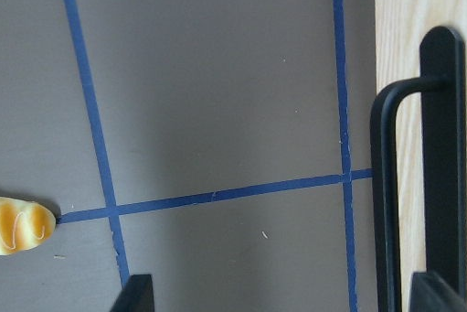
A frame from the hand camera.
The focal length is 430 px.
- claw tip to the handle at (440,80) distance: 5.0in
